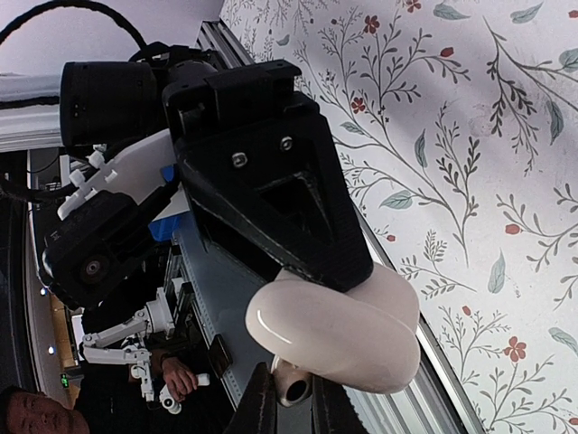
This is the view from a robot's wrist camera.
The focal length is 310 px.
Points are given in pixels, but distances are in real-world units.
the point at column 387, row 99 to the point at column 102, row 110 dist	0.212 m
less depth (the point at column 468, row 146 vs the point at column 387, row 99)	the point at column 468, row 146
more remote of the point at column 184, row 173 and the point at column 164, row 231	the point at column 164, row 231
relative depth the point at column 447, row 404 wrt the point at column 102, row 110	0.068 m
camera depth of the point at column 444, row 282	0.211 m
